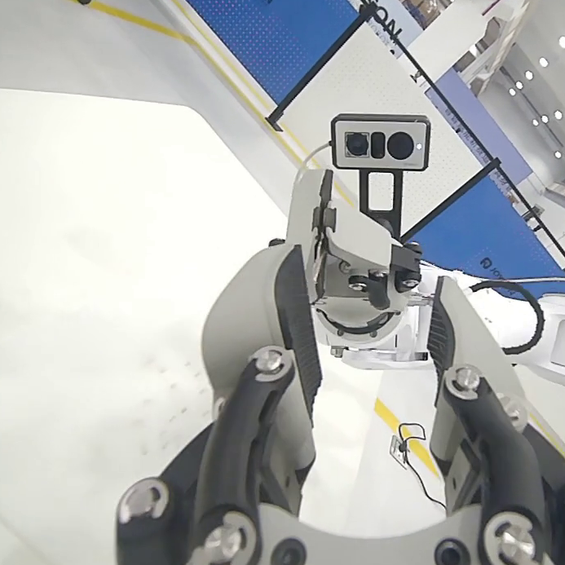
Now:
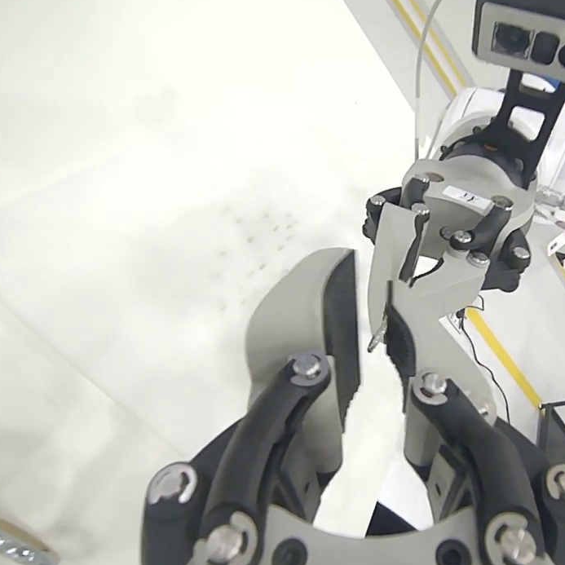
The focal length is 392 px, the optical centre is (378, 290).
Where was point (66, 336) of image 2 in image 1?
out of view
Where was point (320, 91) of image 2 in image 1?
[239, 256]
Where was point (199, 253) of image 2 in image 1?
[123, 402]
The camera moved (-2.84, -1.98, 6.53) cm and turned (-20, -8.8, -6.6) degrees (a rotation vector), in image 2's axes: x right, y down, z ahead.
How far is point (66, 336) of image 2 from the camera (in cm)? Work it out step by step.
Match in image 1: out of view, so can't triangulate
Depth by eye ≈ 21.4 cm
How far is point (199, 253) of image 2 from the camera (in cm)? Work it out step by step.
Match in image 1: (123, 402)
Lens distortion: too large to triangulate
Depth by eye ≈ 29.0 cm
